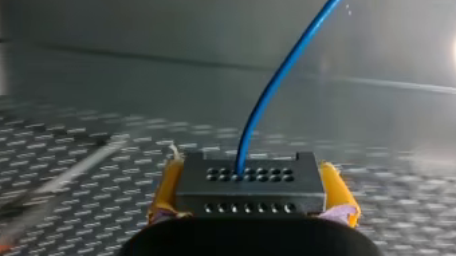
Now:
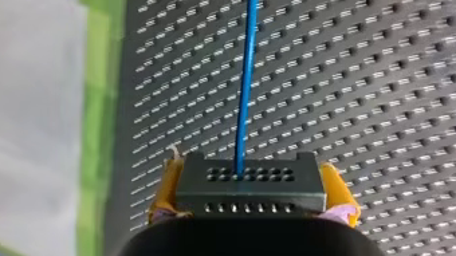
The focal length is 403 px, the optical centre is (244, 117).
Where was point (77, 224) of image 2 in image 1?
out of view
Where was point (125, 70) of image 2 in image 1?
out of view
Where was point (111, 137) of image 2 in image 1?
out of view
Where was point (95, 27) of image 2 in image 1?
out of view
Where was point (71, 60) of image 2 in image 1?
out of view
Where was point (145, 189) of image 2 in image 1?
out of view
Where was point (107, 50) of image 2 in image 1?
out of view
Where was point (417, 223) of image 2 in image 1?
out of view
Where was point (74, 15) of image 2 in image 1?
out of view
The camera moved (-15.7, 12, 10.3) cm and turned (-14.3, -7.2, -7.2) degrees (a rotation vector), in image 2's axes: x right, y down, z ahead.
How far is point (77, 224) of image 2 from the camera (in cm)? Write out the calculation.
Same point in image 1: out of view, so can't triangulate
Depth by eye ≈ 55.3 cm
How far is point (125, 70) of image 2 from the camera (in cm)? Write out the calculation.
Same point in image 1: out of view, so can't triangulate
Depth by eye ≈ 41.2 cm
